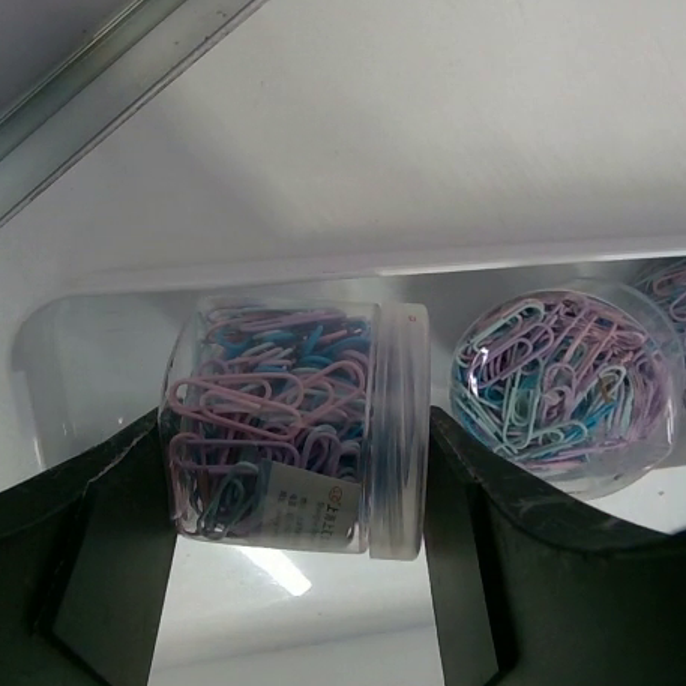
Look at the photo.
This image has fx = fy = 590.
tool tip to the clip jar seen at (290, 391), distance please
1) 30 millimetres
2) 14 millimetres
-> 1)
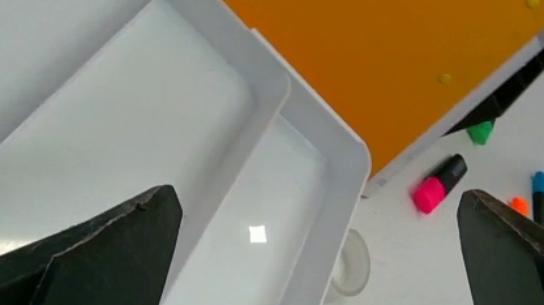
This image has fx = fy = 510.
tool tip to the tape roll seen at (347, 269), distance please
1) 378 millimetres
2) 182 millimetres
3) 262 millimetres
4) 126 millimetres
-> 3)
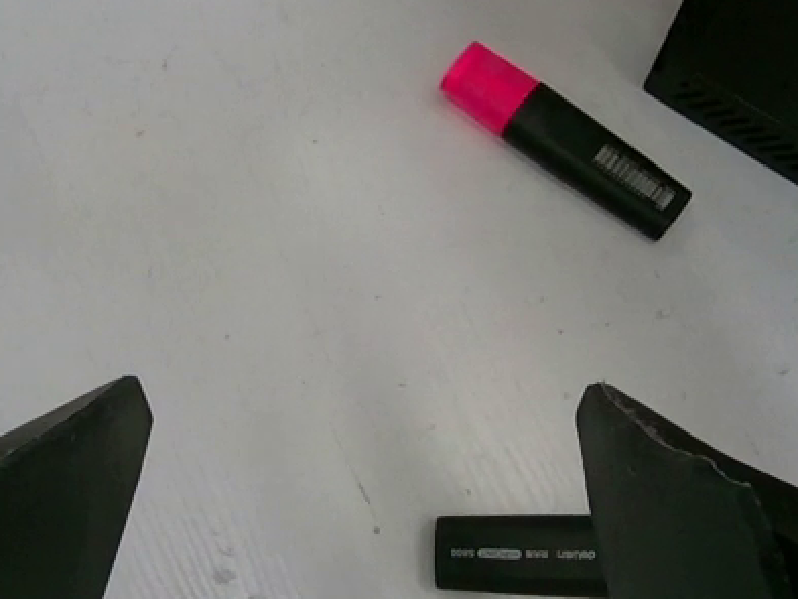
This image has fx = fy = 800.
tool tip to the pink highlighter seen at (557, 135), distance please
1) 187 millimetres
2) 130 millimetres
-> 1)
